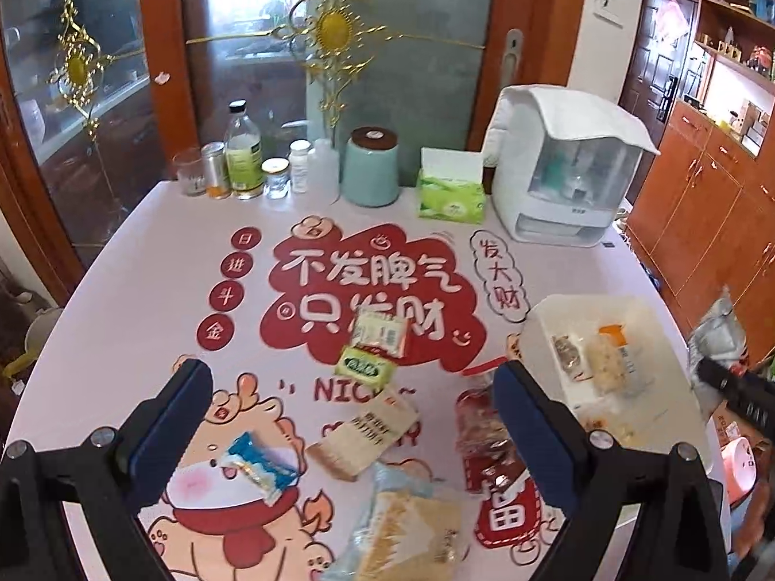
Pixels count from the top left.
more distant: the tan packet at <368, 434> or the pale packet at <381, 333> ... pale packet
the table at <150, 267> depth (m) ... 0.56
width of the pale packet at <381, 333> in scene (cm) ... 7
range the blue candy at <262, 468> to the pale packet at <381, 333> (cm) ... 23
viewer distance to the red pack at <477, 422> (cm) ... 36
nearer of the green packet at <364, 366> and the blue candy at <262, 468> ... blue candy
